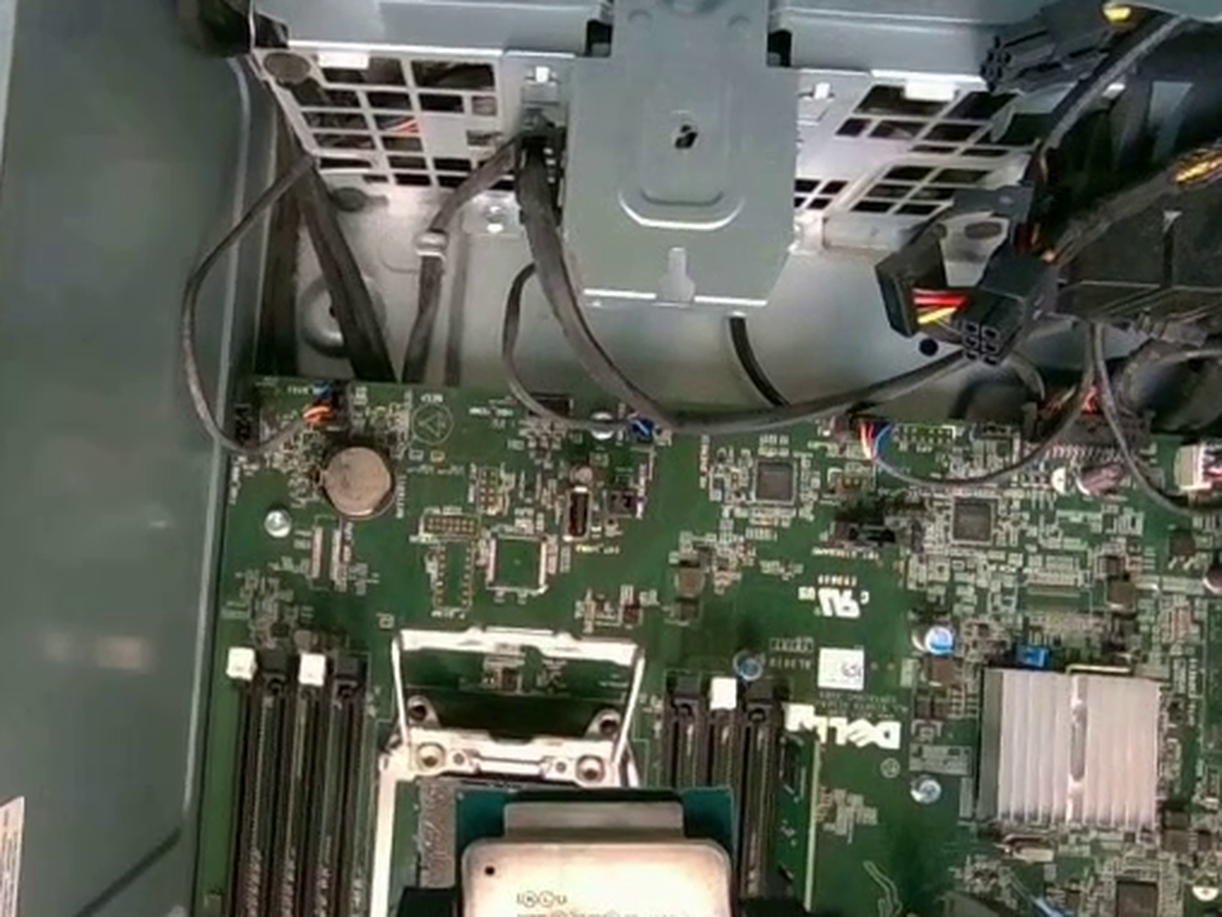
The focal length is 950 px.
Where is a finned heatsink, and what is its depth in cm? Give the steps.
Position in the image: (1071, 740)
Endpoints: (981, 745), (1159, 753)
Apparent span = √((1159 - 981)² + (753 - 745)²) = 178 px
Real span ≈ 4.7 cm
Distance from the camera = focal length · real span / apparent span = 950 · 4.7 / 178 = 25.1 cm
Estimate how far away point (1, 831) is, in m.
0.175
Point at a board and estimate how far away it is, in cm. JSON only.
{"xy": [766, 554], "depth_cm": 27.9}
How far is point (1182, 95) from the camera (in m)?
0.198
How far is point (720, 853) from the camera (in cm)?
14.0
